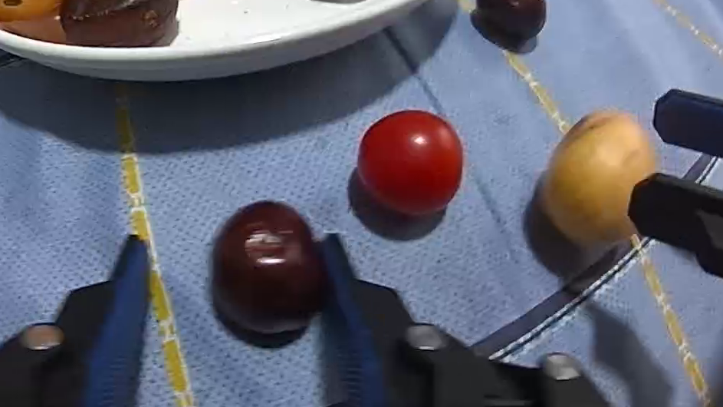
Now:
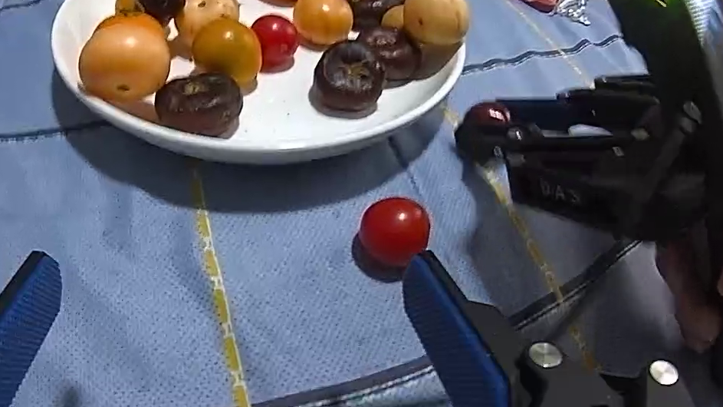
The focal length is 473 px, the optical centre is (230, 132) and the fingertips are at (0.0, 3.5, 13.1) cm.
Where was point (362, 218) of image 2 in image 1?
[360, 146]
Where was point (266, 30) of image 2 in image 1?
out of view
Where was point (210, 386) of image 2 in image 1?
out of view
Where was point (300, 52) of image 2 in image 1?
out of view
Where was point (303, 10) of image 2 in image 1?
out of view
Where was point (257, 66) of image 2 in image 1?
out of view
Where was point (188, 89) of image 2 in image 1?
out of view
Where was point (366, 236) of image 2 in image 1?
[367, 171]
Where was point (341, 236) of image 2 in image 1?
[331, 176]
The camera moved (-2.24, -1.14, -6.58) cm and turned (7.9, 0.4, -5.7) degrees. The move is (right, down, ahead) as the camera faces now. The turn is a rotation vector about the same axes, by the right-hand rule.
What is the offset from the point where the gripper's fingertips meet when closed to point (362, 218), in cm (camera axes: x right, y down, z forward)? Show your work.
Match in image 1: (360, 146)
Lens distortion: too large to triangulate
Depth ≈ 19.5 cm
Right of the camera ≈ 5.6 cm
Down from the camera ≈ 3.7 cm
Offset = (right, down, depth) - fingertips = (5.6, 3.7, 19.5) - (0.0, 3.5, 13.1) = (5.6, 0.2, 6.4) cm
Between the fingers? no
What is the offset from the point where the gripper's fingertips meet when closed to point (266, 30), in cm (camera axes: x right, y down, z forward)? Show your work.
Match in image 1: out of view, so can't triangulate
Depth ≈ 26.7 cm
Right of the camera = (x - centre x) * depth / focal length = (266 - 230) * 26.7 / 473 = 2.0 cm
Down from the camera = (y - centre y) * depth / focal length = (30 - 132) * 26.7 / 473 = -5.8 cm
Offset = (right, down, depth) - fingertips = (2.0, -5.8, 26.7) - (0.0, 3.5, 13.1) = (2.0, -9.3, 13.6) cm
Between the fingers? no
